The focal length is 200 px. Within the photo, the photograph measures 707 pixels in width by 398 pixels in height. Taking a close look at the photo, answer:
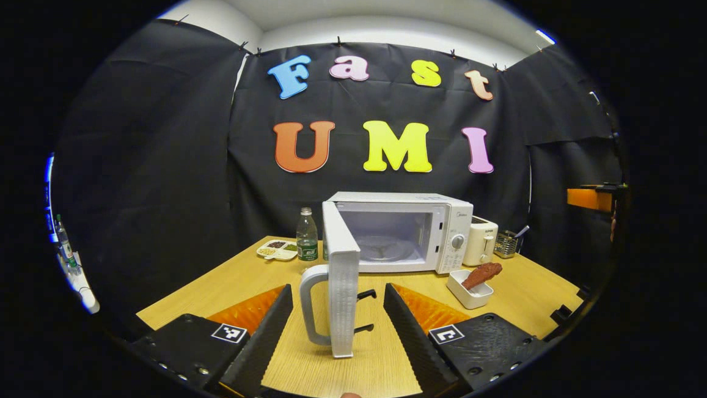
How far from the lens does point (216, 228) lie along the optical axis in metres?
0.753

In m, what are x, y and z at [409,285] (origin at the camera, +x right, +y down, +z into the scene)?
(0.149, 0.256, 0.455)

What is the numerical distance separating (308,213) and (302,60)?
1.034 m

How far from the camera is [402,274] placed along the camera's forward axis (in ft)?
1.688

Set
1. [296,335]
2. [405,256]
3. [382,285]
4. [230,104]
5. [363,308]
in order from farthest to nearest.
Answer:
[230,104] > [405,256] > [382,285] > [363,308] > [296,335]

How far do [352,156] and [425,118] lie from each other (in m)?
0.457

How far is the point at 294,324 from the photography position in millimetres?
289

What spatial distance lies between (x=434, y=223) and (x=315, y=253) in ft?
1.103

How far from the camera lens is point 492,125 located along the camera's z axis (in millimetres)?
833

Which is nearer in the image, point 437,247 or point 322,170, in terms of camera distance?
point 437,247

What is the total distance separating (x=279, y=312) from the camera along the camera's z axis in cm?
10.1

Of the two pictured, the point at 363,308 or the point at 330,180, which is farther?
the point at 330,180

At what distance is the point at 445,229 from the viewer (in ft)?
1.561

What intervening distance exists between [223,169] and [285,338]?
88.1 cm

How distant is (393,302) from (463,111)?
1130 millimetres

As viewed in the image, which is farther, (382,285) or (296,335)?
(382,285)

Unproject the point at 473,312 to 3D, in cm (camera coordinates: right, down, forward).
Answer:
(26.9, 27.9, 29.7)

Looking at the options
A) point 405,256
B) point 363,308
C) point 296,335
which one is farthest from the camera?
point 405,256

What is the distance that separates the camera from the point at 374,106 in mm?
892

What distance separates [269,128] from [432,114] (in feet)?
2.785

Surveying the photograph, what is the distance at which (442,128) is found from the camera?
878mm

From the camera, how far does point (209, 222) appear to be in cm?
71.8

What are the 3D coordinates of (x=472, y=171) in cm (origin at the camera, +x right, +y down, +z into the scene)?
(61.3, -16.2, 86.2)
